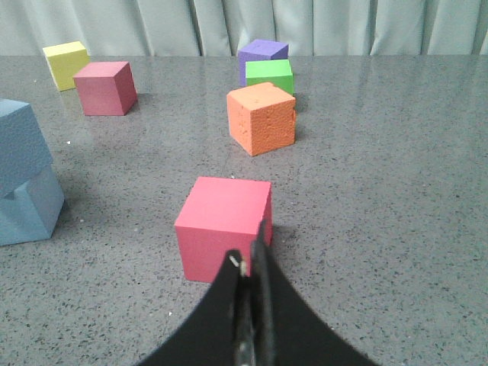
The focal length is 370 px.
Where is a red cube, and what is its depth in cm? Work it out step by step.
Location: (105, 88)
Opposite edges: (77, 89), (134, 87)
Size in pixels = sqrt((134 - 77)^2 + (89 - 87)^2) = 57 px
True size: about 8.1 cm
Depth = focal length * true size / size in pixels = 370 * 8.1 / 57 = 52.6 cm
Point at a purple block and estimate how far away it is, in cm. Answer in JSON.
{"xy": [261, 49], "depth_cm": 58.1}
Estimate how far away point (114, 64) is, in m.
0.559
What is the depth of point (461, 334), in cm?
25.3
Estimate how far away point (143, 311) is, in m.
0.282
